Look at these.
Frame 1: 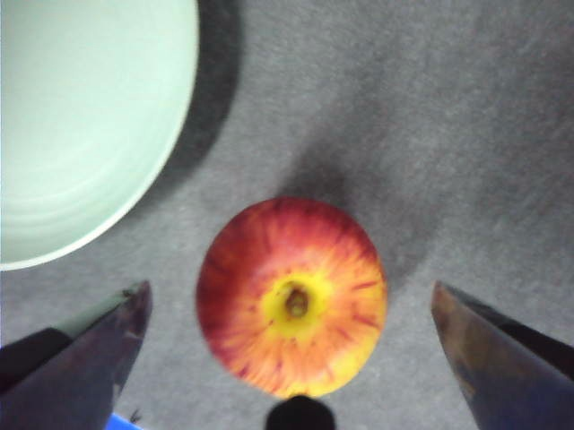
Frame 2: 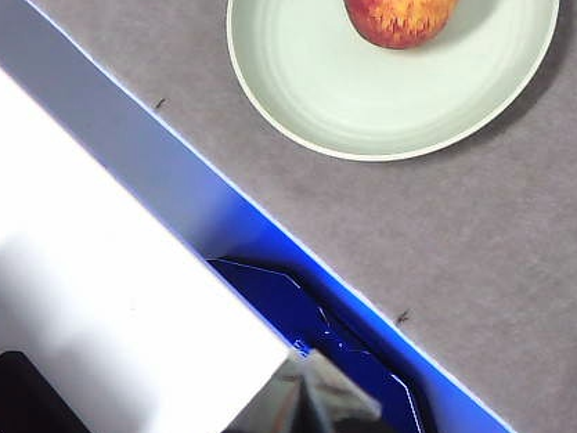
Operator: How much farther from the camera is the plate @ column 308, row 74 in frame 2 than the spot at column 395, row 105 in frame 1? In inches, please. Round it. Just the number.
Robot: 9
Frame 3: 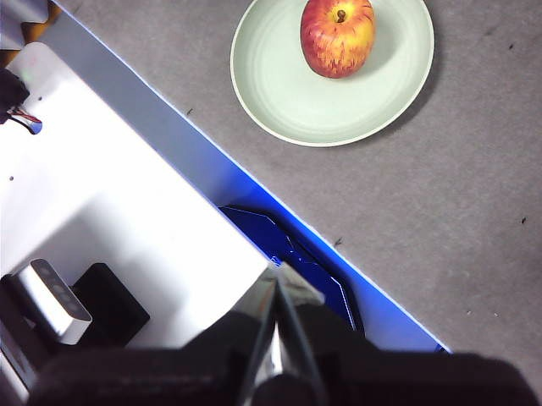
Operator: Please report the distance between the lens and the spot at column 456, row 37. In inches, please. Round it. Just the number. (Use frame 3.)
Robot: 15
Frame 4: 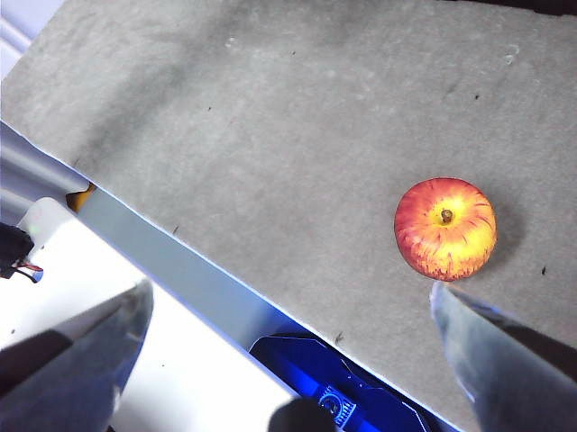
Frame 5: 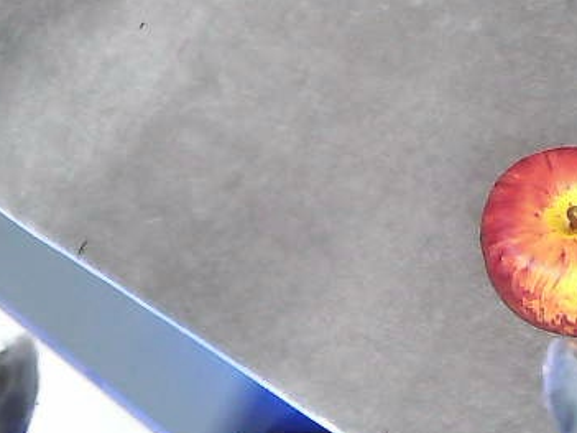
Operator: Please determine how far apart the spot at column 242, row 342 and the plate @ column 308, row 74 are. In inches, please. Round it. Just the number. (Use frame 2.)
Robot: 7
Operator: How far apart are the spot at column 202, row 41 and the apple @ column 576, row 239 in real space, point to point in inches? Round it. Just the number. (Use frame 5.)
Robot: 11
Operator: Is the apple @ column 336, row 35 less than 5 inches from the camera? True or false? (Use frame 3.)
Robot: false
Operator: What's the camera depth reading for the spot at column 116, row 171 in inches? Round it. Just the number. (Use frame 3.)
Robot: 17
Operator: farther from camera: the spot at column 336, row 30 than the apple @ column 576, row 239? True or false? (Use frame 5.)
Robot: true
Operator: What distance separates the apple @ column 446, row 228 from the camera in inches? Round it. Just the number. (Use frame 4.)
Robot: 11
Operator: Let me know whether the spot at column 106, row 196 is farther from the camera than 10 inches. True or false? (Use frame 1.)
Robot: false
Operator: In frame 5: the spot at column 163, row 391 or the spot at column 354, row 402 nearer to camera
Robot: spot at column 354, row 402
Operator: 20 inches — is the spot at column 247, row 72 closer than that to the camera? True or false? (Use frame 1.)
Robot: true
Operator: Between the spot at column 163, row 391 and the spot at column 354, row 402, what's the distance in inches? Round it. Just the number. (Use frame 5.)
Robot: 39
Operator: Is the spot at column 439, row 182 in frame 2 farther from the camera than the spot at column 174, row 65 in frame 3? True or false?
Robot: false
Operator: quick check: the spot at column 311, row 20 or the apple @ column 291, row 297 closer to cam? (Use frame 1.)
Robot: apple @ column 291, row 297
